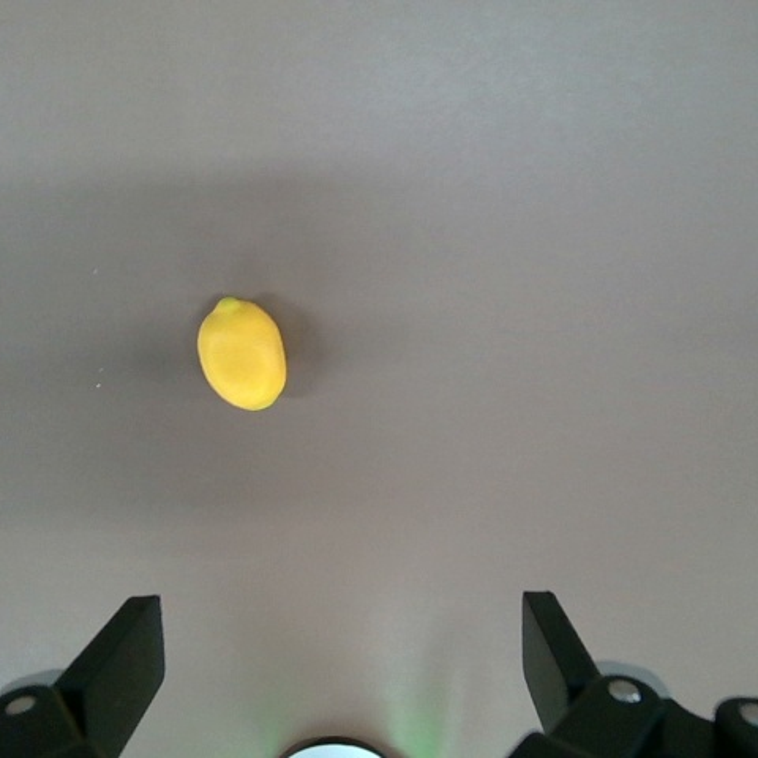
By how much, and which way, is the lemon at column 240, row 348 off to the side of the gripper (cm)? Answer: About 9.2 centimetres left.
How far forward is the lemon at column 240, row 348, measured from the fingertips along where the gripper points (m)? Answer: About 0.299 metres.
